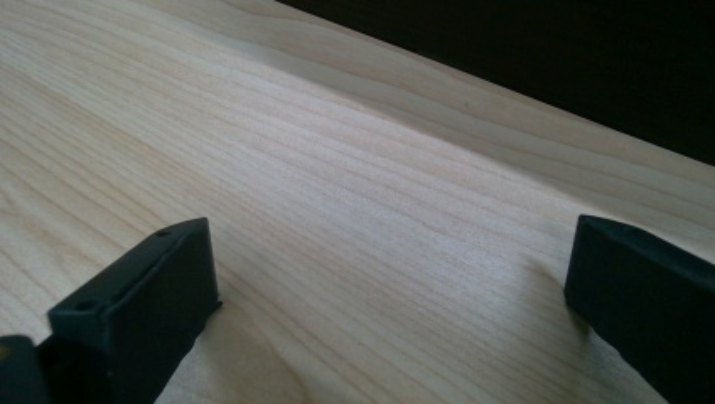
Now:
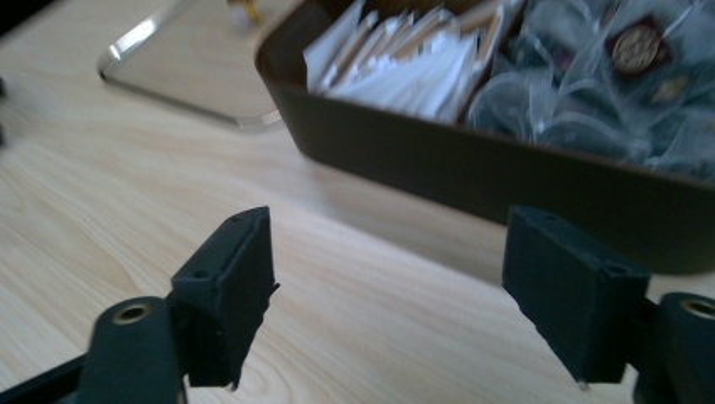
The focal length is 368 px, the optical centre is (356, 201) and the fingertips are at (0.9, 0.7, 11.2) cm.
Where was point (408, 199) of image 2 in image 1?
[396, 52]
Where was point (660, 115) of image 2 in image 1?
out of view
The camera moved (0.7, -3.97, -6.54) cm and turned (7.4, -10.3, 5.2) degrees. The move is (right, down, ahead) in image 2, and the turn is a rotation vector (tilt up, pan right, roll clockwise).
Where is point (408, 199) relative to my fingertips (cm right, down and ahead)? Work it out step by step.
In image 1: (396, 52)
Lens distortion: small
With the camera's turn undone = (396, 52) rotated by (-7.4, 10.3, -5.2) degrees = (450, 95)
Disparity in y = 95 - 199 = -104 px
Pixels from centre = 95 - 201 = -106 px
Depth = (focal length * move down - pixels from centre * move ahead) / disparity = (368 * (-3.97) - (-106) * (-6.54)) / (-104) = (-1460.96 - 693.24) / (-104) = -2154.2 / (-104) = 20.7 cm
Right of the camera = (x - centre x) * depth / focal length = (408 - 356) * 20.7 / 368 = 2.9 cm
Down from the camera = (y - centre y) * depth / focal length = (199 - 201) * 20.7 / 368 = -0.1 cm
From the fingertips = (right, down, depth) - fingertips = (2.9, -0.1, 20.7) - (0.9, 0.7, 11.2) = (2.0, -0.8, 9.5) cm
Between the fingers? no
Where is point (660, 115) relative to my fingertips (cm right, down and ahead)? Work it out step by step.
In image 1: out of view, so can't triangulate
Estimated depth: about 14.6 cm
Right of the camera: about 12.2 cm
Down from the camera: about -3.5 cm
From the fingertips = (right, down, depth) - fingertips = (12.2, -3.5, 14.6) - (0.9, 0.7, 11.2) = (11.3, -4.2, 3.4) cm
Between the fingers? no
